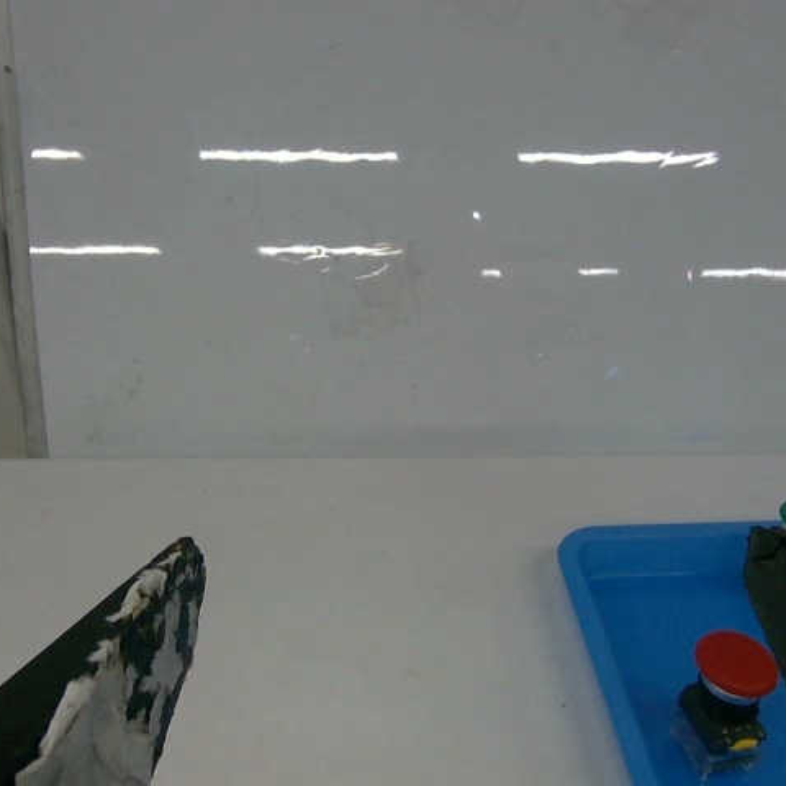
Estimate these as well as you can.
Gripper direction (vertical, image) to get closer to the red button at (744, 655): down.
best vertical move in the frame to get away from the shallow blue tray at (649, 585): up
Increasing the gripper's distance from the red button at (744, 655) requires a lateral move to the left.
In the image, the sideways direction away from the shallow blue tray at (649, 585) for the gripper is left.
